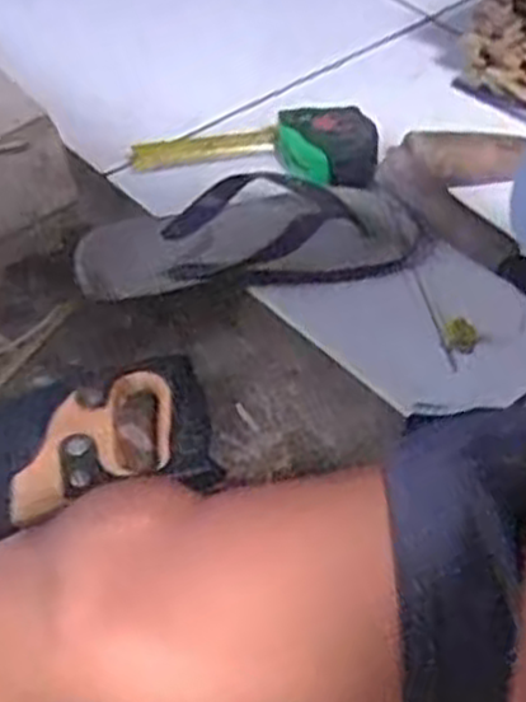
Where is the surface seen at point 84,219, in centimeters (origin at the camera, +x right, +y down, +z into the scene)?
(-15.3, -11.2, 86.3)

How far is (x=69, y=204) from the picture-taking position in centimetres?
84.9

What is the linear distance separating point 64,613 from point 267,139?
0.505 m

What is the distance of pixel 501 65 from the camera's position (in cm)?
87.6

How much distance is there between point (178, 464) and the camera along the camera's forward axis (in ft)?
2.159

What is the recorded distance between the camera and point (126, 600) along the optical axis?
0.441m

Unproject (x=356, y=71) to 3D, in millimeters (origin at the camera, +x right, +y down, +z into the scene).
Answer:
(87, -257, 915)

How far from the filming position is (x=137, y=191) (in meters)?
0.847

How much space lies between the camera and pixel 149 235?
2.465 feet

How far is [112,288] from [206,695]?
0.356 meters

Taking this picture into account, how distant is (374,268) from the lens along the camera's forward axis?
742mm

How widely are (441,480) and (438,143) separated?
1.241 ft

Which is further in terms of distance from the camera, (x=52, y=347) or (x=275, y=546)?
(x=52, y=347)

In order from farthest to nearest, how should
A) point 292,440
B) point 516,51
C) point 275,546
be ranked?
point 516,51 → point 292,440 → point 275,546

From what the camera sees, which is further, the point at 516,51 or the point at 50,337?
the point at 516,51

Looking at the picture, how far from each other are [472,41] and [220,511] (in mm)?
573

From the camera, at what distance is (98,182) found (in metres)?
0.851

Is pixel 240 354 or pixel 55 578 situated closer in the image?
pixel 55 578

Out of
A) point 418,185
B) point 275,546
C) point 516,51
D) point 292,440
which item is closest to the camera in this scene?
point 275,546

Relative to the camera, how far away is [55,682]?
1.477 ft

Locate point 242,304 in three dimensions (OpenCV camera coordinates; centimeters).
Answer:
(-1.5, -3.4, 72.4)

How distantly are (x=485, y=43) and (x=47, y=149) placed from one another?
0.390 m

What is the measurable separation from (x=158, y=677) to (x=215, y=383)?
320 millimetres
